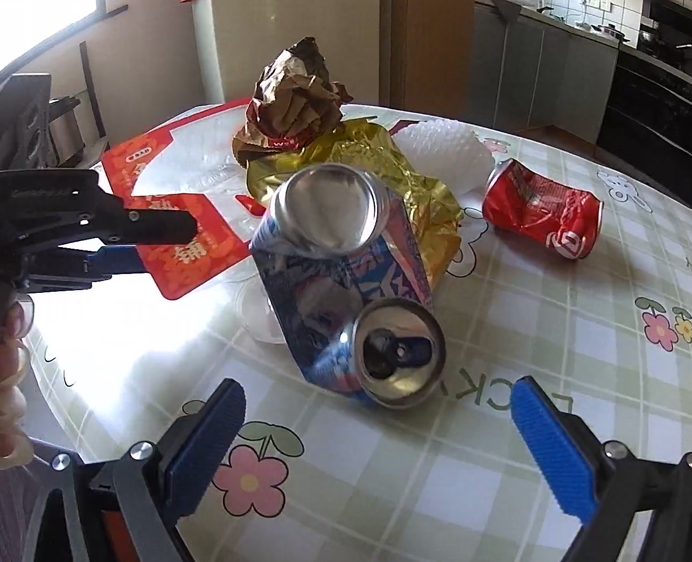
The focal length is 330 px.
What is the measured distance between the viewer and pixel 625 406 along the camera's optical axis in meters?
0.14

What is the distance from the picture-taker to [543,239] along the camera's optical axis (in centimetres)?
21.1

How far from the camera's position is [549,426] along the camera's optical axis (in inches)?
2.92

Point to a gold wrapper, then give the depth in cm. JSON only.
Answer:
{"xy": [406, 176], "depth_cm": 20.6}

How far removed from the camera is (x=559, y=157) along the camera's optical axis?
1.233ft

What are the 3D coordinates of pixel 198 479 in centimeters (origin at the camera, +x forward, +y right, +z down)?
(7.1, -4.1, 5.2)

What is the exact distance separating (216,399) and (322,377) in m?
0.07

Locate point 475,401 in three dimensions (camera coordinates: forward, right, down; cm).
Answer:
(16.1, 6.9, 6.5)

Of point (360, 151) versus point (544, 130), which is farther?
point (544, 130)

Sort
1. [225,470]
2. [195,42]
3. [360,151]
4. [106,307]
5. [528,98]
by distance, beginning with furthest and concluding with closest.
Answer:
[528,98] > [195,42] > [106,307] > [360,151] > [225,470]

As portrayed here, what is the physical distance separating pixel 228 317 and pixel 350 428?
0.11m

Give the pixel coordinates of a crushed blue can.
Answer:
[347, 289]

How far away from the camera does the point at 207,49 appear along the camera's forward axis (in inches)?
27.68

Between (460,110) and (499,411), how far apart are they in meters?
1.19

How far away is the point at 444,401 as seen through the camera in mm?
163

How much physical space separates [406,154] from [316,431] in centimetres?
21.7

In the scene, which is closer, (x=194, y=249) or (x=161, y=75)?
(x=194, y=249)

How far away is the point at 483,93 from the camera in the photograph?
3.938ft

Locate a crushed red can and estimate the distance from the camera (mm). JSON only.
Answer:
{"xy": [540, 214], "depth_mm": 225}

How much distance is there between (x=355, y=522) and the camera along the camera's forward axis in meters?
0.12
